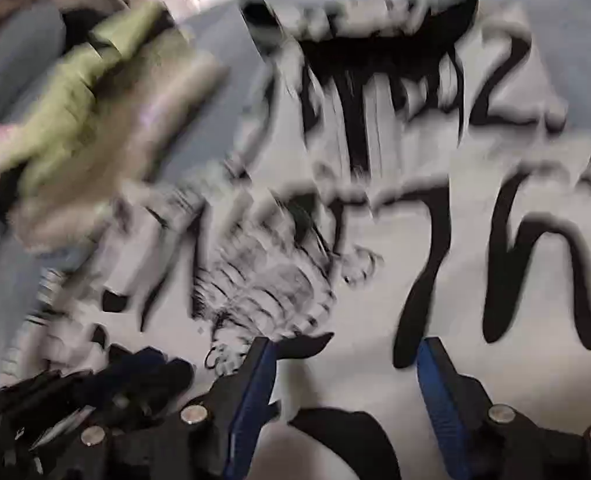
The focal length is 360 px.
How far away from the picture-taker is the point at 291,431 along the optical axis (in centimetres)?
14.4

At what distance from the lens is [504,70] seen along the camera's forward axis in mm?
198

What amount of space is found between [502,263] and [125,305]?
0.257m

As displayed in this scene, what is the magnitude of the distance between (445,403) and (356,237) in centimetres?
12.0

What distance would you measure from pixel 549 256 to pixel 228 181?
0.227 m

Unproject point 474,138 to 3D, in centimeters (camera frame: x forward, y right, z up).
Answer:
(19.9, 11.2, 6.6)

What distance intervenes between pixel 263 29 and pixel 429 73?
173 mm

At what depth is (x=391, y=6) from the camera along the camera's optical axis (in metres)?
0.318

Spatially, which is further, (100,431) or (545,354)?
(545,354)

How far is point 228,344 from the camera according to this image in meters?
0.189

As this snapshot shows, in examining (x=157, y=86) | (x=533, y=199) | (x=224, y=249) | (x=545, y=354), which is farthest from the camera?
(x=157, y=86)

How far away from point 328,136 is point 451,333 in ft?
0.544

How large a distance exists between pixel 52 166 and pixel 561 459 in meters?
0.407

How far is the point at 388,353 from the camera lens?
0.148 metres

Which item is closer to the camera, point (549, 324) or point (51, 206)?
point (549, 324)

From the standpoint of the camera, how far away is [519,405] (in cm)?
11.0

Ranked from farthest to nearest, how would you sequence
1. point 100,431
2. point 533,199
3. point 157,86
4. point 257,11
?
point 157,86
point 257,11
point 533,199
point 100,431

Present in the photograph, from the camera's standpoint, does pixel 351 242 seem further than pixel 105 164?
No

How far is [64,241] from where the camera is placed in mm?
364

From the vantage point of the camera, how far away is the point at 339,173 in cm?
22.9

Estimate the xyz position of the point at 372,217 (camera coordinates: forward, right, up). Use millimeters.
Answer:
(198, 43, 13)

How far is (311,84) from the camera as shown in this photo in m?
0.282

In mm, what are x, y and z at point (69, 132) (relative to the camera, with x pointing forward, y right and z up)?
(283, -221, 102)
